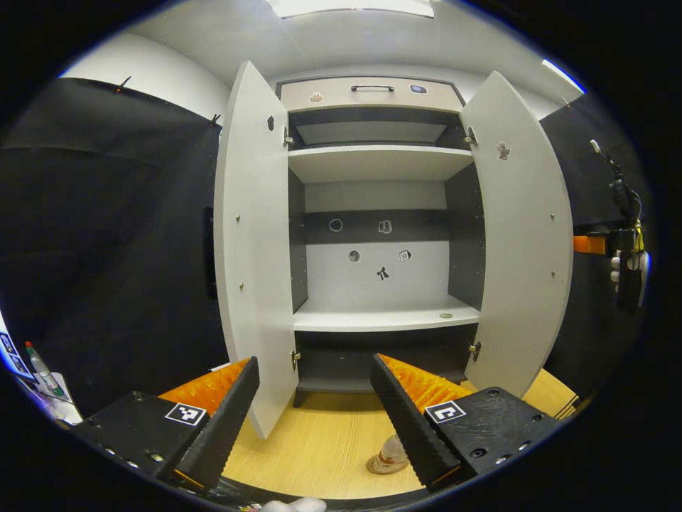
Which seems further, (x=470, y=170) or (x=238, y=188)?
(x=470, y=170)

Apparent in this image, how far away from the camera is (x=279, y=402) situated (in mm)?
341

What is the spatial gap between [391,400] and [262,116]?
459 millimetres

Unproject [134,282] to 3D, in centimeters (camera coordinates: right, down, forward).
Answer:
(-75.0, 11.1, 56.0)

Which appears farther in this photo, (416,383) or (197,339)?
(197,339)

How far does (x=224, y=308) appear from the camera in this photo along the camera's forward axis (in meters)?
0.230

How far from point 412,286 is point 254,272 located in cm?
56.6

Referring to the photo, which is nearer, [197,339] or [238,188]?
[238,188]

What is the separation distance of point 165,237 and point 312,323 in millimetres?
735

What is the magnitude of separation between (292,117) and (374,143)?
31.6cm

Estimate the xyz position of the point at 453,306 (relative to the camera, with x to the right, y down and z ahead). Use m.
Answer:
(0.324, 0.158, 0.569)

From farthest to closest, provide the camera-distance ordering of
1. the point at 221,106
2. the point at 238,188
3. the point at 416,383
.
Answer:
1. the point at 221,106
2. the point at 238,188
3. the point at 416,383

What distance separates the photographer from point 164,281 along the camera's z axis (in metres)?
0.696

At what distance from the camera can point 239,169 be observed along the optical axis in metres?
0.255

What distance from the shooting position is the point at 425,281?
0.722 m

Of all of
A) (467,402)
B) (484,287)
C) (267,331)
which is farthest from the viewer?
(484,287)

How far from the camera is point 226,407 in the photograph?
7.6cm

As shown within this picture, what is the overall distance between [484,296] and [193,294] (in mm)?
1080

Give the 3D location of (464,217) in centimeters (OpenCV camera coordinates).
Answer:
(35.7, -12.2, 57.0)

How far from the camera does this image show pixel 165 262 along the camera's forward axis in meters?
0.705

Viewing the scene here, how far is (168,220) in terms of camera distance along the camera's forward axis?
28.32 inches

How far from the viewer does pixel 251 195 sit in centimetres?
29.5

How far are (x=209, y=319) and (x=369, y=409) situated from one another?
852 millimetres
